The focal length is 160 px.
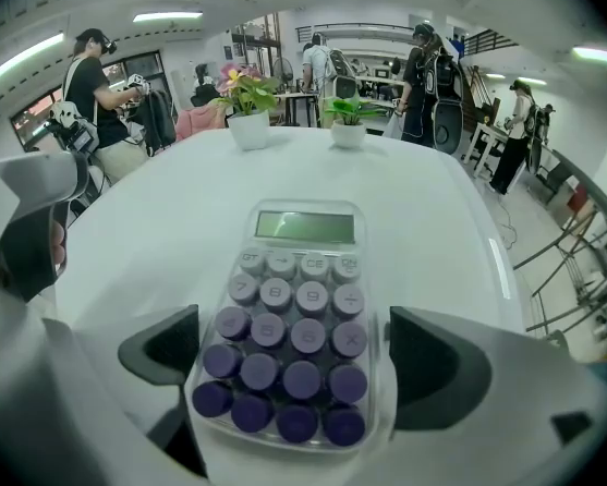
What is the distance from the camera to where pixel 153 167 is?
30.5cm

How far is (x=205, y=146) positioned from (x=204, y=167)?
152 millimetres

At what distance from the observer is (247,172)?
0.229 meters

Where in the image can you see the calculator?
(296, 327)

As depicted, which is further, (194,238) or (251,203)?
(251,203)

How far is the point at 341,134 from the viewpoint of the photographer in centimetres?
25.0

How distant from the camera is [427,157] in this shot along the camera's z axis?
26.2 cm

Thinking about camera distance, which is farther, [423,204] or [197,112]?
[197,112]

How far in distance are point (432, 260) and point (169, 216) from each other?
0.981 feet

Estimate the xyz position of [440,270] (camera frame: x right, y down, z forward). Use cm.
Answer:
(12.1, 2.6, 12.3)

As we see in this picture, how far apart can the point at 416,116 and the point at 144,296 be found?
184.5cm

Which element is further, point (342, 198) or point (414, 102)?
point (414, 102)

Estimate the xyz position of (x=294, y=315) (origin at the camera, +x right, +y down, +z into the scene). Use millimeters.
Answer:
(-5, 44, 96)

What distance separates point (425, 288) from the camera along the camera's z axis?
0.115 meters

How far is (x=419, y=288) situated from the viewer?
0.115 meters

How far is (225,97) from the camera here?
20.1cm

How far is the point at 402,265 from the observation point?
129 mm

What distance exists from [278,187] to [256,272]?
129 millimetres
